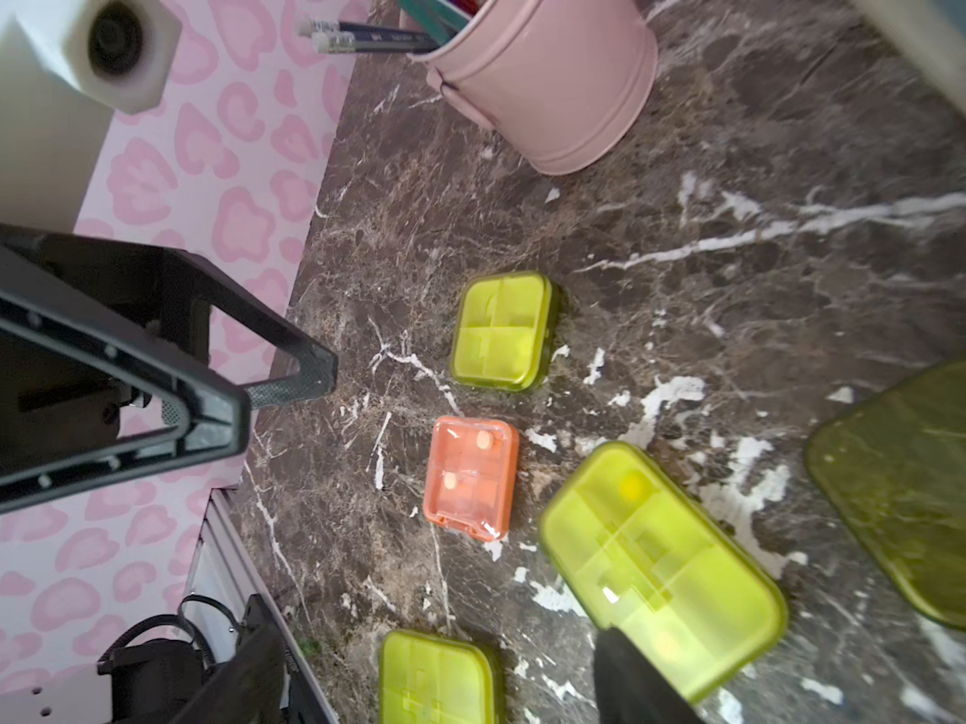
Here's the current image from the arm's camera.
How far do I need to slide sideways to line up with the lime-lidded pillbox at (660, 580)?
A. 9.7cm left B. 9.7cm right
B
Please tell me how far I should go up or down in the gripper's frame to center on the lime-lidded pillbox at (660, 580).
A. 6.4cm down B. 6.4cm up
A
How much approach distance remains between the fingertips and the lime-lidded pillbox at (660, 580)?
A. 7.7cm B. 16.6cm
A
